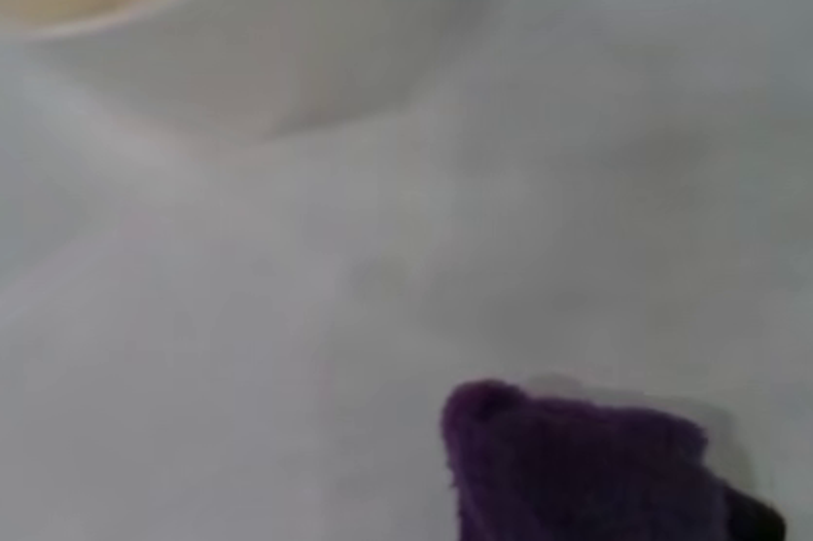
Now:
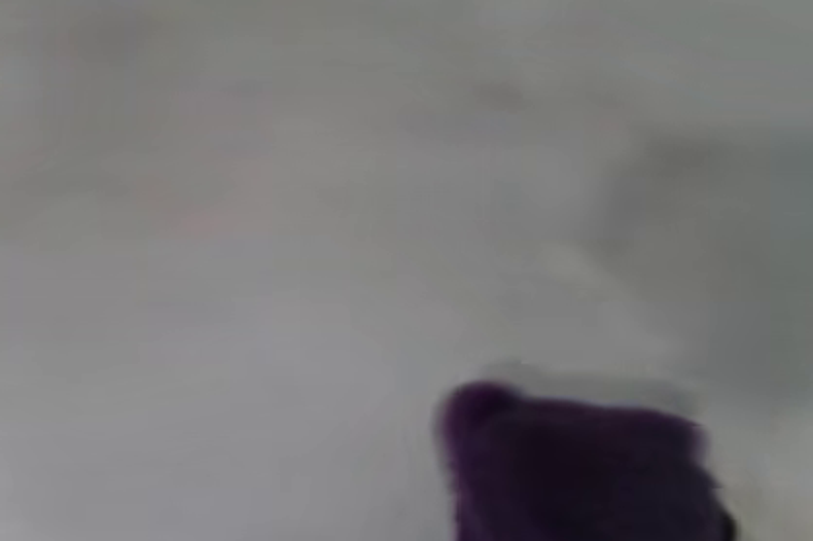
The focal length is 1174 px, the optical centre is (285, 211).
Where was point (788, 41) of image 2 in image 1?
out of view
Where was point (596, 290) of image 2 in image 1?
out of view
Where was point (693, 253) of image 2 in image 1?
out of view
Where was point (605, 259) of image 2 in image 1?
out of view
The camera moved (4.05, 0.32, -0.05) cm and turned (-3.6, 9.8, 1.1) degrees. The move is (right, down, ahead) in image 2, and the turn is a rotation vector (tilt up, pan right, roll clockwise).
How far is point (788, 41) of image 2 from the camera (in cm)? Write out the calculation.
In image 1: out of view, so can't triangulate
Depth by eye ≈ 21.7 cm
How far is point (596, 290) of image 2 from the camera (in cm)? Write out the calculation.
In image 1: out of view, so can't triangulate
Depth by eye ≈ 22.6 cm
